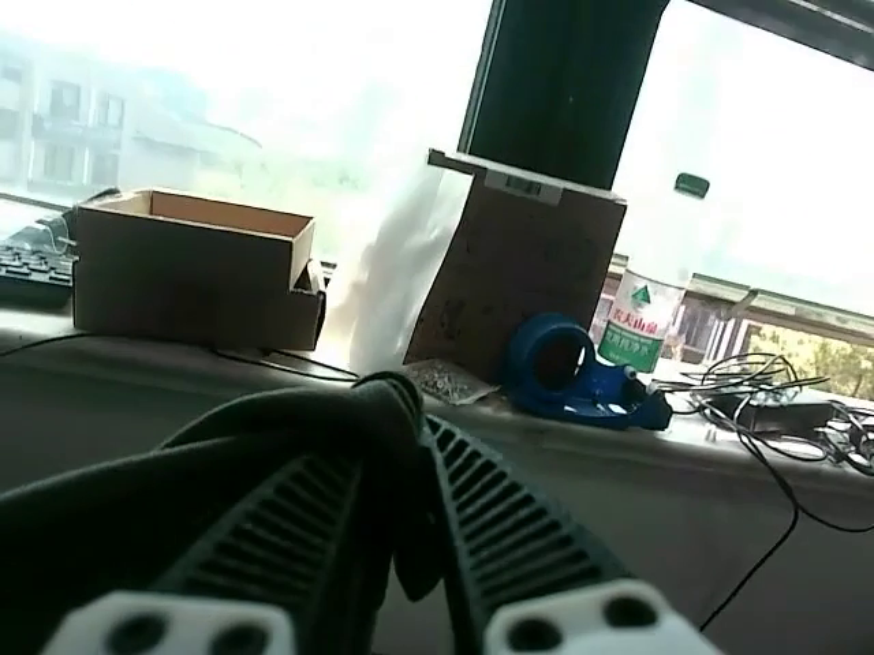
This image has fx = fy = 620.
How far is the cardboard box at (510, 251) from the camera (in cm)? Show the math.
Actual size ≈ 20.4 cm
Endpoints: (479, 375), (530, 172)
Apparent size = √((530 − 479)² + (375 − 172)²) = 209 px
Distance = focal length × actual size / apparent size = 620 × 20.4 / 209 = 60.5 cm
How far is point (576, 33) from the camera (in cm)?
73.0
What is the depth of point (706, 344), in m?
0.963
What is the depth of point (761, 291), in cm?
97.3
